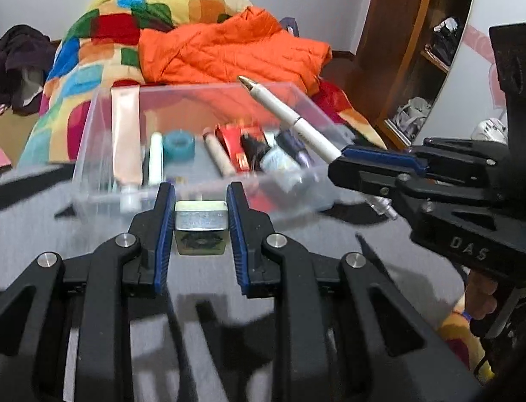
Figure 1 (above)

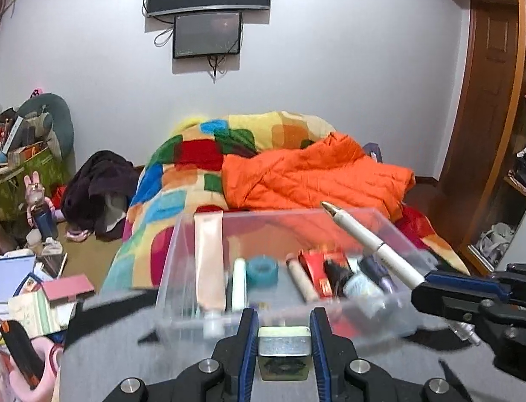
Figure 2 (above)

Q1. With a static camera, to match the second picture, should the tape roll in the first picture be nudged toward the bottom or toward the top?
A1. Toward the bottom

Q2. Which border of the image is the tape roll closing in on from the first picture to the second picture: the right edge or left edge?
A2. Right edge

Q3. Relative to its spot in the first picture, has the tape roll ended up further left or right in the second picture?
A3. Right

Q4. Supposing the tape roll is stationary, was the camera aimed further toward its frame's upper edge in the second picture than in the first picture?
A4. Yes

